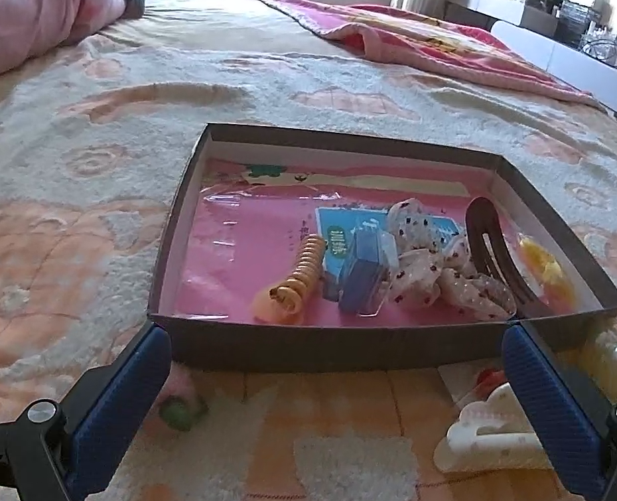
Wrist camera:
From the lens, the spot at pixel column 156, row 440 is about 16.3 centimeters away.
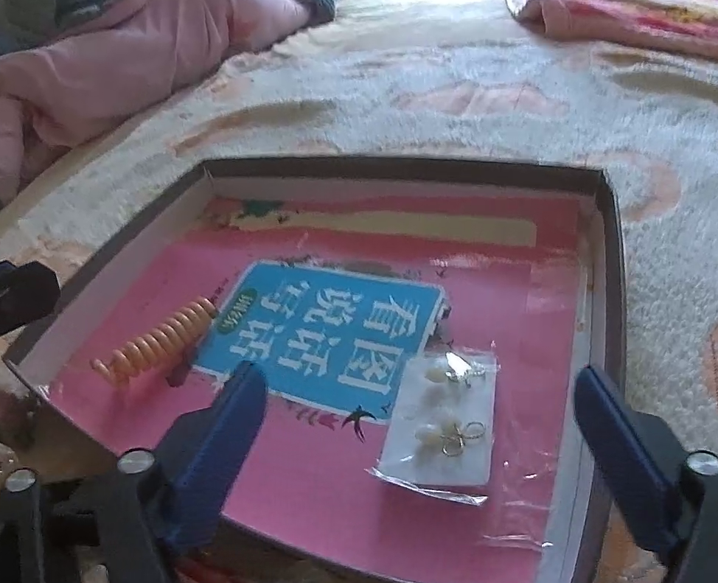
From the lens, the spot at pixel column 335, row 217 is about 30.4 centimeters away.
